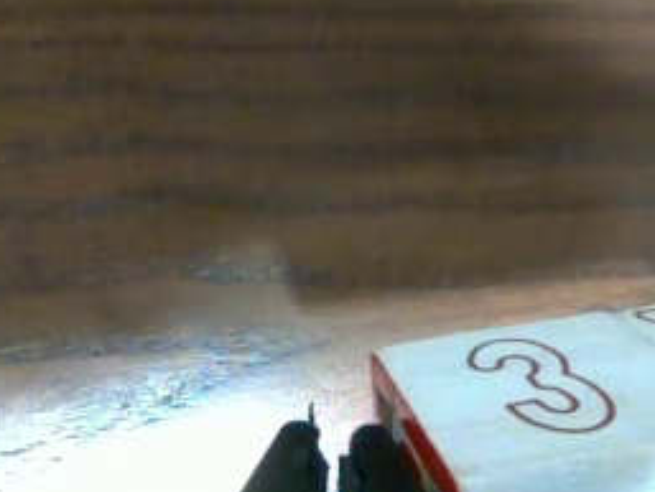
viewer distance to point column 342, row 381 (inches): 5
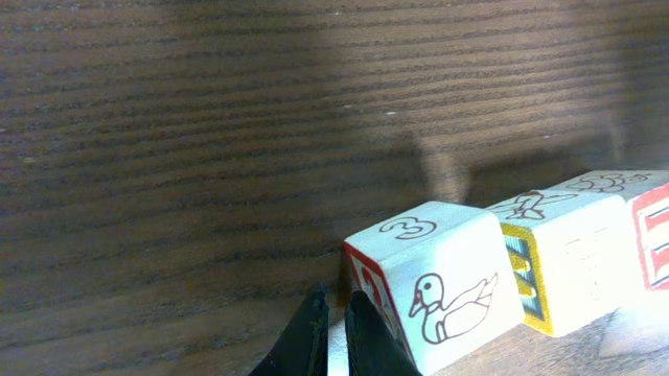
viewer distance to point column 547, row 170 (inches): 5
